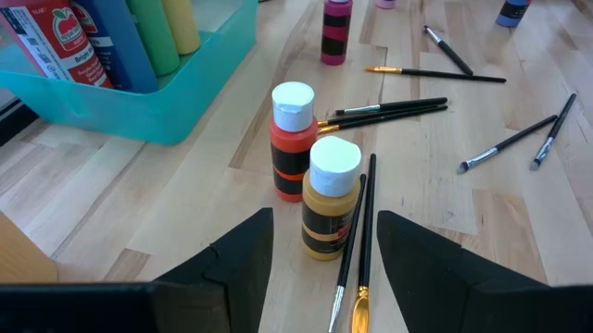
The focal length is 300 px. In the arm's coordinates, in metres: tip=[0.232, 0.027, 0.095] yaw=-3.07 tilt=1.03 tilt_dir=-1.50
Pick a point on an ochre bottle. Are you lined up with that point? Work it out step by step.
Ochre bottle: at (330, 196)
Going straight down, the gripper lands at: (316, 310)
Gap right in the picture ≈ 0.007 m
Gap up in the picture ≈ 0.042 m
Picture right, in the arm's axes = (cos(yaw), sin(yaw)) = (cos(-3.07), sin(-3.07)) = (-0.997, -0.072)
Picture up, in the arm's axes = (-sin(yaw), cos(yaw)) = (0.072, -0.997)
Move = gap right · picture right + gap up · picture up = 0.007 · (-0.997, -0.072) + 0.042 · (0.072, -0.997) = (-0.004, -0.042) m
New position = tip + move = (0.232, 0.027) + (-0.004, -0.042) = (0.228, -0.015) m
Length of the move = √((-0.004)² + (-0.042)²) = 0.042 m
Lined up (within 0.02 m)? 0.042 ≥ 0.02, so no
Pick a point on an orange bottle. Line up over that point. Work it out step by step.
Orange bottle: at (291, 140)
Going straight down, the gripper lands at: (316, 310)
Gap right in the picture ≈ -0.016 m
Gap up in the picture ≈ 0.091 m
Picture right, in the arm's axes = (cos(yaw), sin(yaw)) = (cos(-3.07), sin(-3.07)) = (-0.997, -0.072)
Picture up, in the arm's axes = (-sin(yaw), cos(yaw)) = (0.072, -0.997)
Move = gap right · picture right + gap up · picture up = -0.016 · (-0.997, -0.072) + 0.091 · (0.072, -0.997) = (0.023, -0.090) m
New position = tip + move = (0.232, 0.027) + (0.023, -0.090) = (0.255, -0.063) m
Length of the move = √(0.023² + (-0.090)²) = 0.093 m
Lined up already (within 0.02 m)? 0.093 ≥ 0.02, so no
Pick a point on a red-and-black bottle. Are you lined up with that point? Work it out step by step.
Red-and-black bottle: at (337, 30)
Going straight down, the gripper lands at: (316, 310)
Gap right in the picture ≈ 0.038 m
Gap up in the picture ≈ 0.311 m
Picture right, in the arm's axes = (cos(yaw), sin(yaw)) = (cos(-3.07), sin(-3.07)) = (-0.997, -0.072)
Picture up, in the arm's axes = (-sin(yaw), cos(yaw)) = (0.072, -0.997)
Move = gap right · picture right + gap up · picture up = 0.038 · (-0.997, -0.072) + 0.311 · (0.072, -0.997) = (-0.015, -0.313) m
New position = tip + move = (0.232, 0.027) + (-0.015, -0.313) = (0.217, -0.286) m
Length of the move = √((-0.015)² + (-0.313)²) = 0.313 m
Lined up (within 0.02 m)? 0.313 ≥ 0.02, so no
